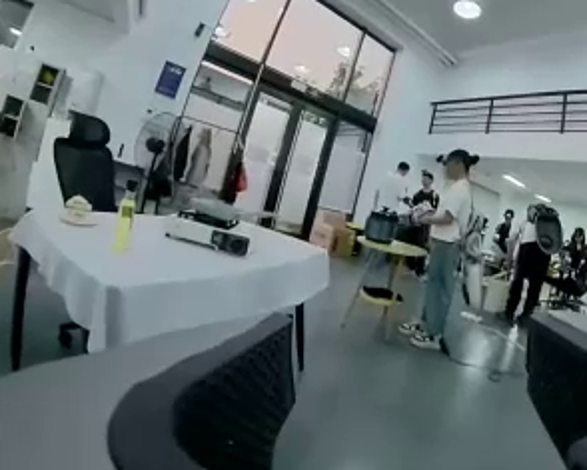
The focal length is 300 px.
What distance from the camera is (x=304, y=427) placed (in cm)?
138.1

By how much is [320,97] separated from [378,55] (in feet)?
6.209

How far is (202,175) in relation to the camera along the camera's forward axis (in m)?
4.431

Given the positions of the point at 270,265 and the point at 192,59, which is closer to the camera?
the point at 270,265

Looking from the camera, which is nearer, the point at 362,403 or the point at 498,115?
the point at 362,403

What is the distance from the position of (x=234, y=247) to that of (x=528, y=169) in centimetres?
569.1

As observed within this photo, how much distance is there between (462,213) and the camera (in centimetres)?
205.0

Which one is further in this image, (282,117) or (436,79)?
(436,79)

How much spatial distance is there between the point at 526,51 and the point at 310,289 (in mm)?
6343

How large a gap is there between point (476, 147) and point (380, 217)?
391.9cm

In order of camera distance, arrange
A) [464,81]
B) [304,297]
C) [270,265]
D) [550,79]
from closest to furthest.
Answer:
1. [270,265]
2. [304,297]
3. [550,79]
4. [464,81]

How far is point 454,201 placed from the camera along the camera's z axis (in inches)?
81.68

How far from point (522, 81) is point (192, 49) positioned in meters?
5.840

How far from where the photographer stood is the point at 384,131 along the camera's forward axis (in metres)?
5.790

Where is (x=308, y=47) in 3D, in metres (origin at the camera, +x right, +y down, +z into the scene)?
(0.070, -3.376, 4.949)

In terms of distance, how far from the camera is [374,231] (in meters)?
2.458

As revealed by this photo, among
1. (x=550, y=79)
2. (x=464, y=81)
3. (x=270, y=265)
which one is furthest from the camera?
(x=464, y=81)

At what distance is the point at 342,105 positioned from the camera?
5441 millimetres

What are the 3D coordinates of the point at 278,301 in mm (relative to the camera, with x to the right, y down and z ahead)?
(-64, 265, 1290)

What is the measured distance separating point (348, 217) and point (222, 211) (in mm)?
5094

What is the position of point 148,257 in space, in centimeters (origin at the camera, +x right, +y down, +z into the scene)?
(-44.0, 7.6, 97.0)

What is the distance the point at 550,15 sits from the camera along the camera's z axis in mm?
3275

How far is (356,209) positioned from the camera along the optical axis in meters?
6.156
